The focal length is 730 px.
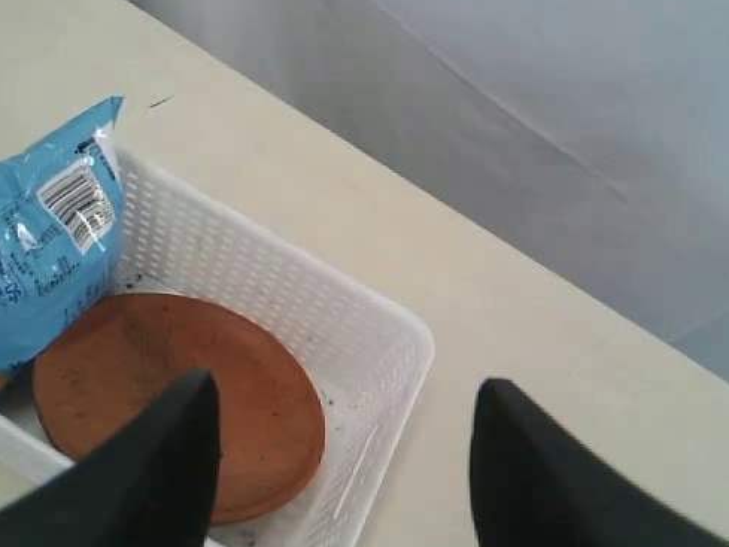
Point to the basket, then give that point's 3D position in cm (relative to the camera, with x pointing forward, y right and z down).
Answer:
(300,297), at (40.2, -3.5, 1.3)

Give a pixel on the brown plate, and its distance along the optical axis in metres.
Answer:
[252,415], 0.389 metres

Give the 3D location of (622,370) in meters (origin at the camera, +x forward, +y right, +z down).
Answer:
(0.532, 0.181, 0.068)

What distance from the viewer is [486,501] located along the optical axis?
11.1 centimetres

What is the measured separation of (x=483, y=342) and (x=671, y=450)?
14.1cm

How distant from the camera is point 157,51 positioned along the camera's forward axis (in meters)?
0.560

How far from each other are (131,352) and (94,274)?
0.168 ft

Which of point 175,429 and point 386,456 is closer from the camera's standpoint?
point 175,429

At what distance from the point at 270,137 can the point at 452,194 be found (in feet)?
1.451

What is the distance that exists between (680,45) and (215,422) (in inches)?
27.74

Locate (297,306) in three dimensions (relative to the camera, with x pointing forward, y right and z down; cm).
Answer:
(40.8, -3.7, 1.8)

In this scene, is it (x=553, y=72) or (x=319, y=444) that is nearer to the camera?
(x=319, y=444)

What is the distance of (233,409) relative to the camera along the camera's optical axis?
0.387 m

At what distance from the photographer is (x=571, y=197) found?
2.861 ft

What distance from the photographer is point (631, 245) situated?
2.869 feet

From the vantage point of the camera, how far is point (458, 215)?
565 millimetres

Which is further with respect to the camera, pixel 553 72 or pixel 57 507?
pixel 553 72

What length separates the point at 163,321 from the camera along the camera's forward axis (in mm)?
410

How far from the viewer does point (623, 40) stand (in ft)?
2.362
